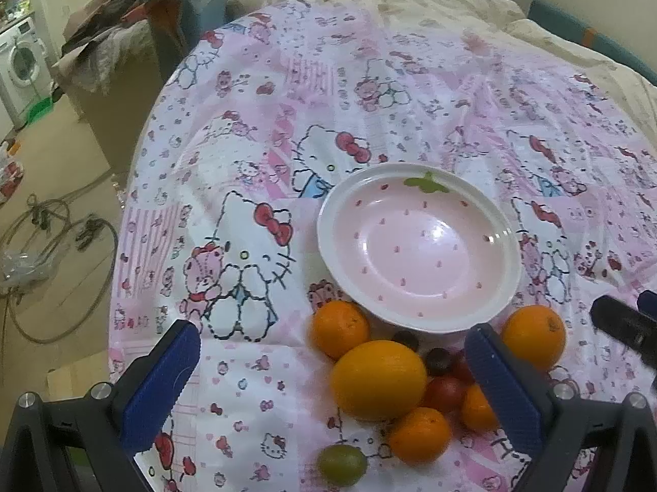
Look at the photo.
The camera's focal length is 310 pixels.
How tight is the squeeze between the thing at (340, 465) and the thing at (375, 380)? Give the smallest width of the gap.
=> 0.8 in
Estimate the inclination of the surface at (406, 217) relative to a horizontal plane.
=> 4°
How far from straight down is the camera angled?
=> 34°
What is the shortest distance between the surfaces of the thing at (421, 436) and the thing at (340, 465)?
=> 0.8 in
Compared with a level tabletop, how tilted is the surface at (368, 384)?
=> 24°
